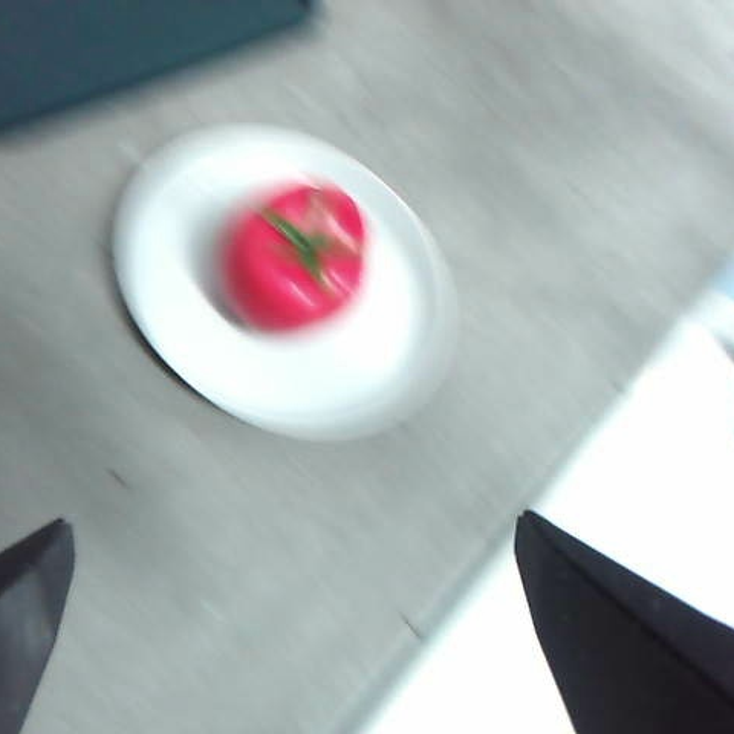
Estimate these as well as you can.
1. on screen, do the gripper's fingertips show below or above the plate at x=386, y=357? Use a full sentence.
The gripper's fingertips appear below the plate at x=386, y=357 in the photo.
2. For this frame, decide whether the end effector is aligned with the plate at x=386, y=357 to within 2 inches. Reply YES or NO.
NO
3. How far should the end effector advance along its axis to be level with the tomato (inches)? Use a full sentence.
Projected onto the approach axis, the distance from the fingertips to the tomato comes to 9.7 inches.
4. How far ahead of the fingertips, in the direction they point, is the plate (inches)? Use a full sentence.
The approach depth from the fingertips to the plate is about 10.5 inches.
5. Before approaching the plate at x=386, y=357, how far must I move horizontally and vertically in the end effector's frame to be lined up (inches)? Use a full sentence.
The alignment correction needed for the plate at x=386, y=357 in gripper coordinates is 1.9 inches right and 2.4 inches down.
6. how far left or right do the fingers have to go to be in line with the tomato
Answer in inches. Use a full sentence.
The left-right offset of the tomato with respect to the end effector is 0.1 inches left.
